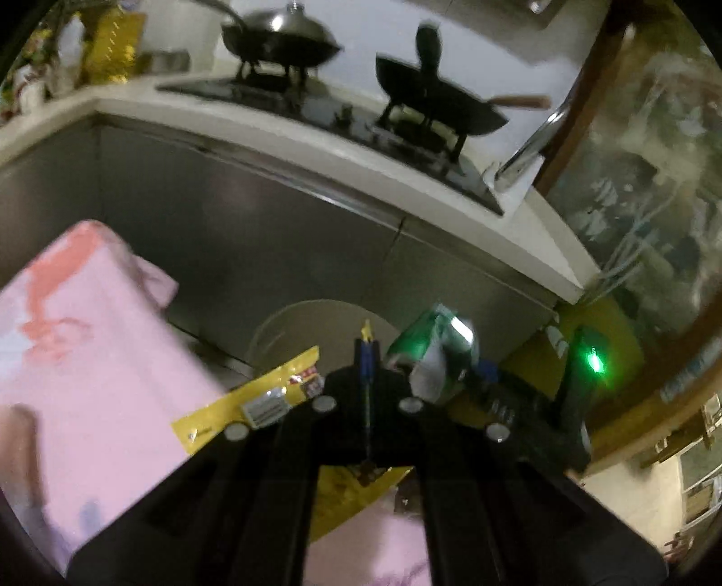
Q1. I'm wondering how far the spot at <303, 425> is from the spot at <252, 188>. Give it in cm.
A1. ~43.5cm

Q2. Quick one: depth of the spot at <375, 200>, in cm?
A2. ~40.8cm

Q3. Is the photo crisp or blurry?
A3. Somewhat blurry

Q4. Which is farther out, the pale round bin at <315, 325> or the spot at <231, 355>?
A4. the spot at <231, 355>

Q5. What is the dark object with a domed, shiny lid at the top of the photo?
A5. A lidded pan or wok

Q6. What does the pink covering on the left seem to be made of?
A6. It seems to be made of fabric or a similar soft sheet material.

